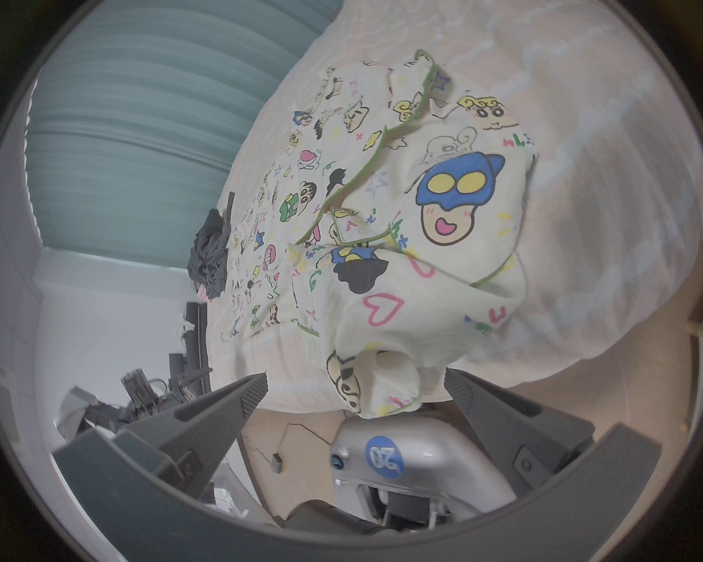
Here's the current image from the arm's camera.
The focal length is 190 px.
For this photo, is the surface at [223, 244] or the surface at [255, 267] closer to the camera?
surface at [255, 267]
I'm trying to figure out if the surface at [508, 200] or the surface at [184, 236] is closer to the camera. Which?
surface at [508, 200]
I need to know which is nearer the camera, the surface at [515, 216] or the surface at [205, 262].
surface at [515, 216]
